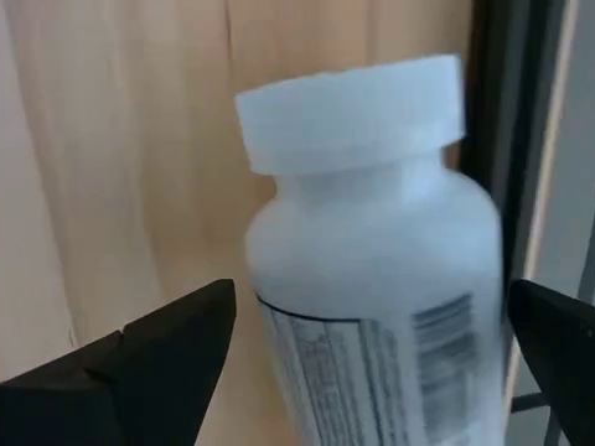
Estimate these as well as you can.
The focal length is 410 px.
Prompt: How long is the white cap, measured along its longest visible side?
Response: Roughly 5.1 centimetres

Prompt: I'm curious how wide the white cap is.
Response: Roughly 1.9 centimetres

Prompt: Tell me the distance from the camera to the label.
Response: Roughly 9.4 centimetres

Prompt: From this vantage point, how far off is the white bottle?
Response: Roughly 8.7 centimetres

